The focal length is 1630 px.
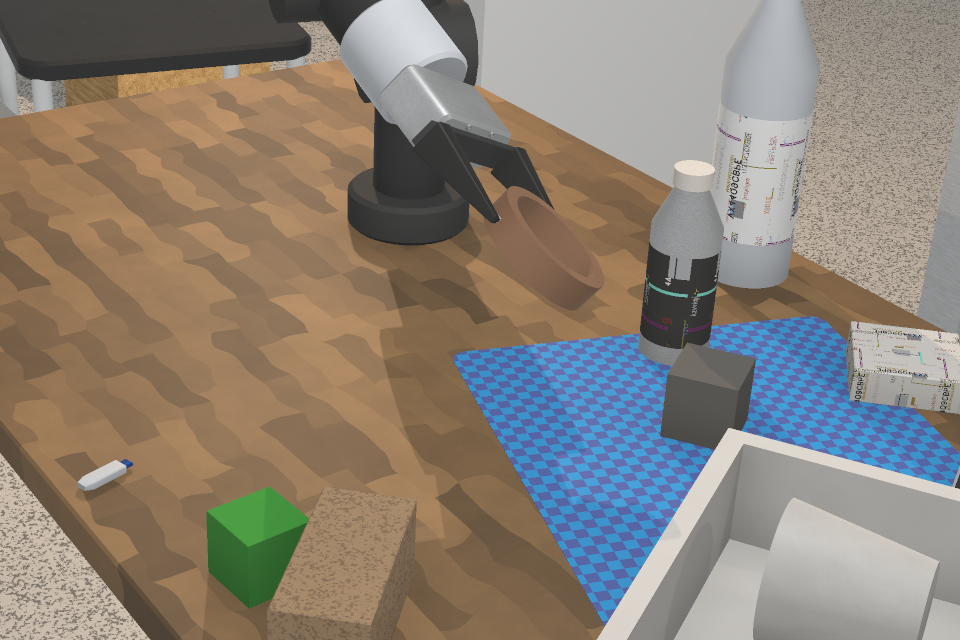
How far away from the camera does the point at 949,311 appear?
2.612 meters

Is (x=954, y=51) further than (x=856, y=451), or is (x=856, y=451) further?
(x=954, y=51)

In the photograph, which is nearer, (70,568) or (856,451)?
(856,451)

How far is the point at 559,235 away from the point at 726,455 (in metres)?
0.251

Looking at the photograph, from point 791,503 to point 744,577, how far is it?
97 millimetres

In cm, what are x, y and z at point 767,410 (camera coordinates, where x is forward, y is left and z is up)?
(119.6, -21.1, -6.6)

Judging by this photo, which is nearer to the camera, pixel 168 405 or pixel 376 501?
pixel 376 501

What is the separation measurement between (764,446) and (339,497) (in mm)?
264

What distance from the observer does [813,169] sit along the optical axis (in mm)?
3324

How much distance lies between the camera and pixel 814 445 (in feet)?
3.792

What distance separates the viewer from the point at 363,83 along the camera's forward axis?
1.197 m

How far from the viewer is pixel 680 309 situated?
1225mm

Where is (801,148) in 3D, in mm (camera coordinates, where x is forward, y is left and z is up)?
(1329, -262, 140)

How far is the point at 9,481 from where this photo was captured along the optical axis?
7.196 ft

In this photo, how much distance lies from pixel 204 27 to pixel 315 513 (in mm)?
1661

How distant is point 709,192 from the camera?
47.42 inches

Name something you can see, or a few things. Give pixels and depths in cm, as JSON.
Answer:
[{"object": "plug", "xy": [104, 475], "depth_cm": 106.9}, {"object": "cube", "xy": [253, 543], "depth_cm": 94.5}]

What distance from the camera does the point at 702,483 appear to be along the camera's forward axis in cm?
96.8
